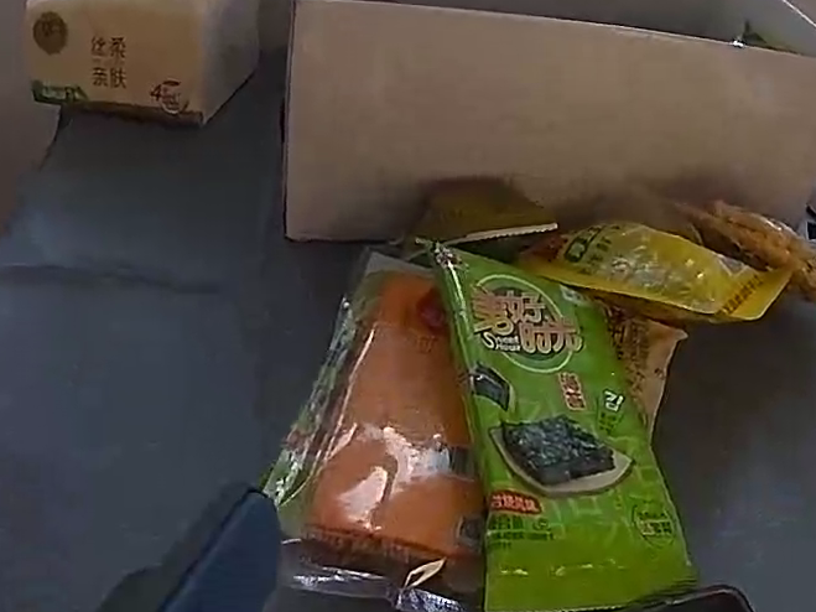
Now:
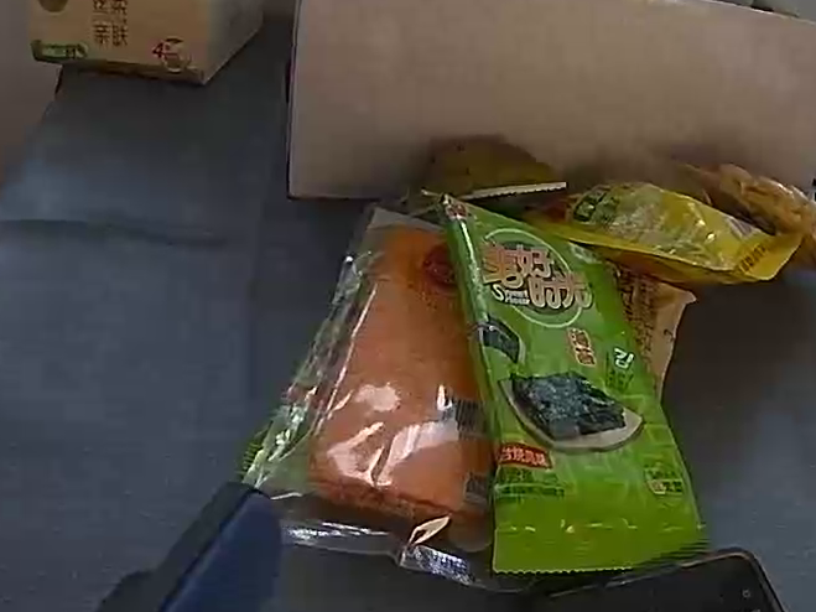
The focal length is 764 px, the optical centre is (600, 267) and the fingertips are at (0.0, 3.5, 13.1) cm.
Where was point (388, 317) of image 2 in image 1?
[383, 363]
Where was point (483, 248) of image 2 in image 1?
[474, 296]
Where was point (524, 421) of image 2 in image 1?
[514, 469]
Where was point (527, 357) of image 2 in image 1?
[517, 403]
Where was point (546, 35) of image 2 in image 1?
[537, 76]
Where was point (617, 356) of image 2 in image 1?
[607, 398]
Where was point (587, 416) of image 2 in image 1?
[577, 460]
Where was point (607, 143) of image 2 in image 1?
[598, 181]
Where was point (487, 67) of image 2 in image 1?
[479, 109]
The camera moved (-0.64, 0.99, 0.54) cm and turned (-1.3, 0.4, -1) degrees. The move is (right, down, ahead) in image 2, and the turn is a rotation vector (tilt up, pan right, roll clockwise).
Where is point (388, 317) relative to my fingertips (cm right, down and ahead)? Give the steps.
In image 1: (383, 363)
Lens distortion: too large to triangulate
Depth: about 25.1 cm
Right of the camera: about -7.2 cm
Down from the camera: about 1.7 cm
From the fingertips = (right, down, depth) - fingertips = (-7.2, 1.7, 25.1) - (0.0, 3.5, 13.1) = (-7.2, -1.8, 12.0) cm
Would closing now pinch that exact spot? no
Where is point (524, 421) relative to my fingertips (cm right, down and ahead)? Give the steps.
In image 1: (514, 469)
Lens distortion: too large to triangulate
Depth: about 21.3 cm
Right of the camera = (x - centre x) * depth / focal length = (524 - 600) * 21.3 / 764 = -2.1 cm
Down from the camera = (y - centre y) * depth / focal length = (421 - 267) * 21.3 / 764 = 4.3 cm
From the fingertips = (right, down, depth) - fingertips = (-2.1, 4.3, 21.3) - (0.0, 3.5, 13.1) = (-2.1, 0.8, 8.2) cm
Would closing now pinch that exact spot? no
